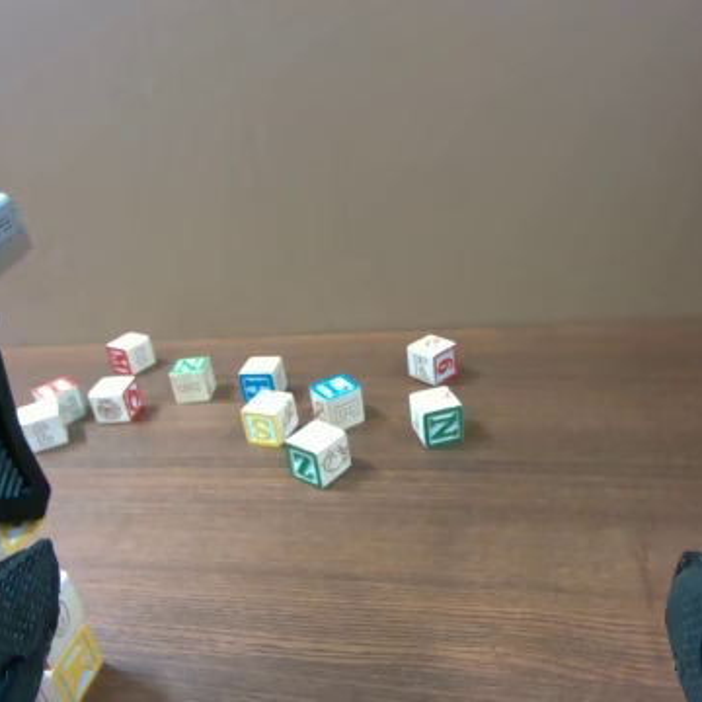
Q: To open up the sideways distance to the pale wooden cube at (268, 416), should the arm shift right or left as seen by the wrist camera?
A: right
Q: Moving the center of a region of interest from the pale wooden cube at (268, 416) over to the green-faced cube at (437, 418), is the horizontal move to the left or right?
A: right
